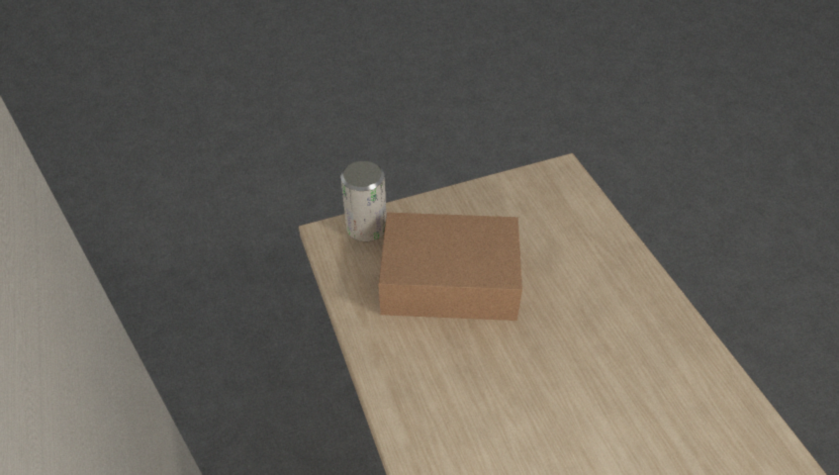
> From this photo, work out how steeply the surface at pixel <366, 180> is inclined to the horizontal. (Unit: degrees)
1°.
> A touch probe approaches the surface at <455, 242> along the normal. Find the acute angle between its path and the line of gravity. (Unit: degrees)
0°.
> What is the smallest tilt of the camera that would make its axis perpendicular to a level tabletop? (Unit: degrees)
42°.
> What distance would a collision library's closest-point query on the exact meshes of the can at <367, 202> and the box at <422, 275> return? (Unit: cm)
1.7 cm.
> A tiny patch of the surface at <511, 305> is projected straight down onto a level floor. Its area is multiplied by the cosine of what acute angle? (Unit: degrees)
90°.
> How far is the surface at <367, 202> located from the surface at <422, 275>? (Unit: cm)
15.4 cm.
